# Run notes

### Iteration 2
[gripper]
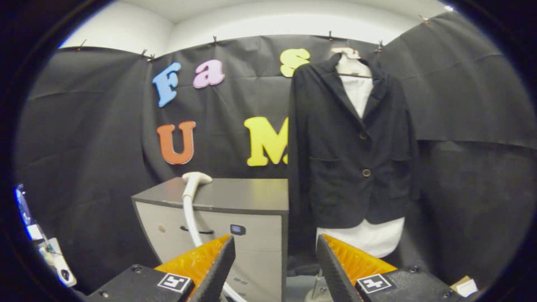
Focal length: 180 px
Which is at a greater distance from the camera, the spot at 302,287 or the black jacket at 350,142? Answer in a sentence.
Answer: The spot at 302,287 is more distant.
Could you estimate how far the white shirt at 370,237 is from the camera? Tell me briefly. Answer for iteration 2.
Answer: Somewhere near 43.7 cm.

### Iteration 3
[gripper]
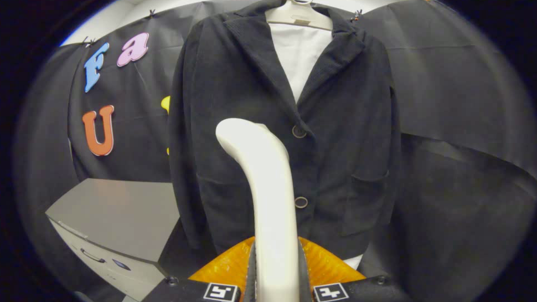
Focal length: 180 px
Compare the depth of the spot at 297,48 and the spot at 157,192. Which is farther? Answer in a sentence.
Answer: The spot at 157,192 is more distant.
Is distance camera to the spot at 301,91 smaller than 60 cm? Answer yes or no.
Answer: Yes.
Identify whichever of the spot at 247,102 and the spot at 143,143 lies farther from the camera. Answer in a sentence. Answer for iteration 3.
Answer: That's the spot at 143,143.
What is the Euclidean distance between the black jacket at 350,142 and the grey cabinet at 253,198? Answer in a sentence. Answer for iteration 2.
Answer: I get 33.3 cm.
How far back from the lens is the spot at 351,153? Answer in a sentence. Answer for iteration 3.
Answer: The depth is 26.2 cm.
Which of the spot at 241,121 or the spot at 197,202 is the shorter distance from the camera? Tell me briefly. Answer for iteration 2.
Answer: The spot at 197,202, I think.
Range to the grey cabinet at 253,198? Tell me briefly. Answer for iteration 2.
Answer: Roughly 48.8 cm.
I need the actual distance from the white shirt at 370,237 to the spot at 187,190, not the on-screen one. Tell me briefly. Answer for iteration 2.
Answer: Roughly 58.8 cm.
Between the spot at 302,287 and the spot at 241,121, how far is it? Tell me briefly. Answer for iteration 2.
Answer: Close to 134.0 cm.
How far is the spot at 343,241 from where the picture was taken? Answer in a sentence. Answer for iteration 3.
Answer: The depth is 28.0 cm.
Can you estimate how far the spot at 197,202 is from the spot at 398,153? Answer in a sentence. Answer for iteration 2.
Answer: It comes to 62.2 cm.
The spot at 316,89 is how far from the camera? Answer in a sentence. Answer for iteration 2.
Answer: The spot at 316,89 sits about 50.1 cm away.
